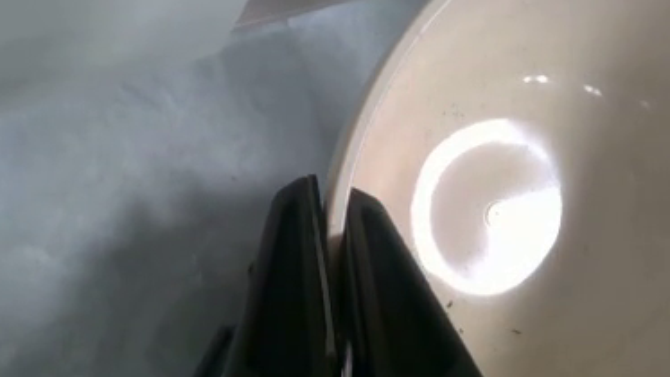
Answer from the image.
- Is the spot at x=315, y=83 farther from the camera than the spot at x=67, y=252?
- Yes.
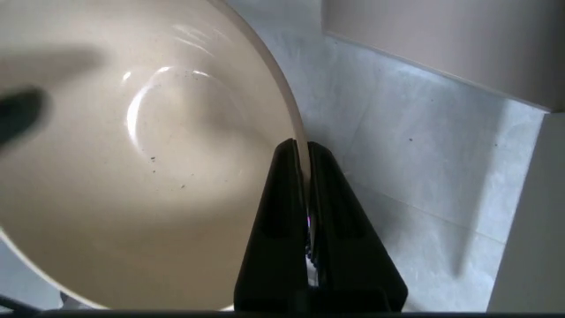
- Is the spot at x=162, y=178 farther from the camera than the spot at x=375, y=87?
- No.
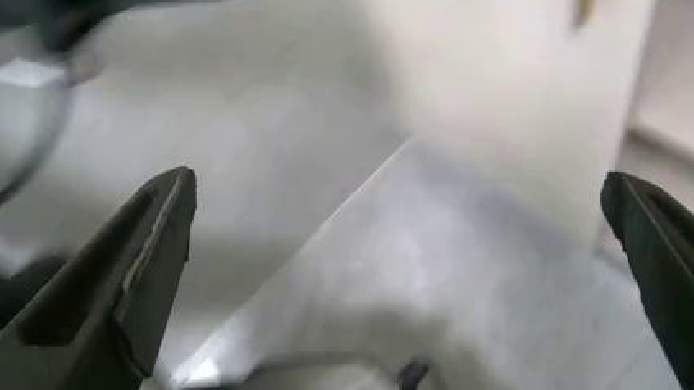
- Is the spot at x=168, y=353 farther from the camera than the spot at x=178, y=145?
- Yes.
